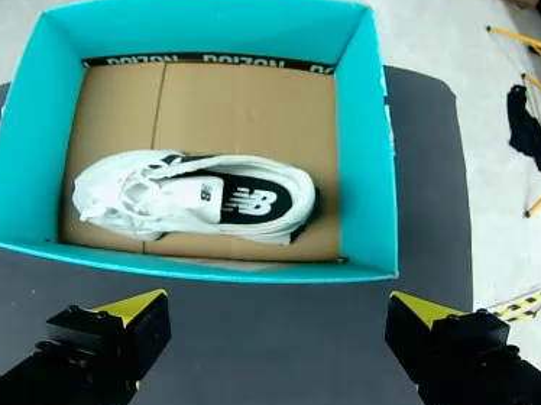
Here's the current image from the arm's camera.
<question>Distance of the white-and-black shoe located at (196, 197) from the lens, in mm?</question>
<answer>Its depth is about 295 millimeters.</answer>
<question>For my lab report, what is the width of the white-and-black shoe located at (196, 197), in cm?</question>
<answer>Something like 7.6 centimeters.</answer>
